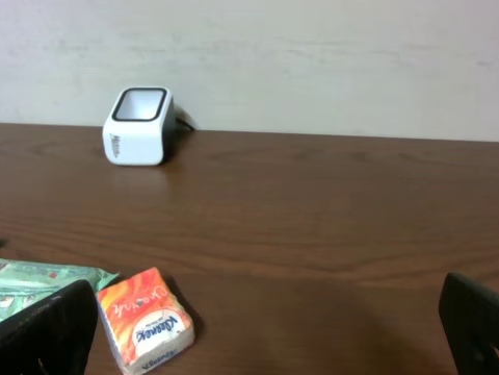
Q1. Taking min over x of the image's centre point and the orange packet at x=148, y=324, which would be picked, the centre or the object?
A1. the object

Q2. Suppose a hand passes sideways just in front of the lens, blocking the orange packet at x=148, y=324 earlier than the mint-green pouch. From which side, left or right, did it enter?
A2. right

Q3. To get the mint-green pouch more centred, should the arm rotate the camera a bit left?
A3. yes

